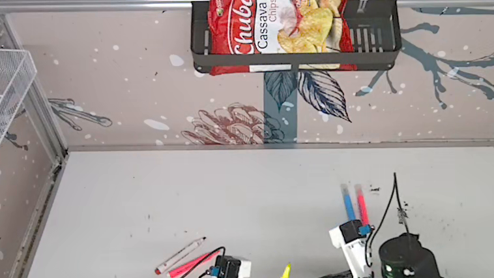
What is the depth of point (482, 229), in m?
1.065
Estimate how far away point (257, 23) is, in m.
0.898
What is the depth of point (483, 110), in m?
1.204
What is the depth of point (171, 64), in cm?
109.9
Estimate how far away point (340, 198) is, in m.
1.118
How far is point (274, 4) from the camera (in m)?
0.874
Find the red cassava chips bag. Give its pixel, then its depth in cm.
(250, 14), 89.0 cm
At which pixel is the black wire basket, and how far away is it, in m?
(376, 26), 0.961 m
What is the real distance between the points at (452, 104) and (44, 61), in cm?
98.3
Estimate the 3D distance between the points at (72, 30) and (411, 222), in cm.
86.4
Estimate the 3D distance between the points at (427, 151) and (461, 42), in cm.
29.8
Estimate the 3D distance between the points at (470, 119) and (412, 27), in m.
0.337
